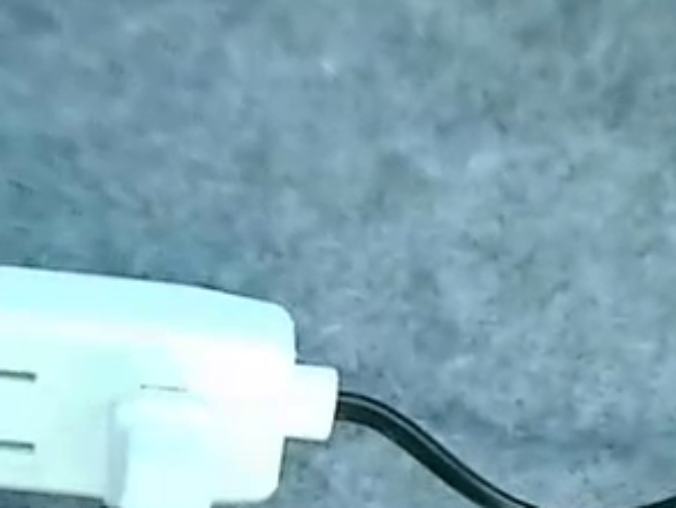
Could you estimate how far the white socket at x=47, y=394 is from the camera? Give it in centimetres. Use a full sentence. In this image, the depth of the white socket at x=47, y=394 is roughly 14.5 cm.
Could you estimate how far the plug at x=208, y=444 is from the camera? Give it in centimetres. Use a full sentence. In this image, the depth of the plug at x=208, y=444 is roughly 13.8 cm.
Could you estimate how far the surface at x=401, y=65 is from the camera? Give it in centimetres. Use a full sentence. In this image, the depth of the surface at x=401, y=65 is roughly 15.1 cm.
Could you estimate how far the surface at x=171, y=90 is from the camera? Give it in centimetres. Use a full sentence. In this image, the depth of the surface at x=171, y=90 is roughly 14.9 cm.
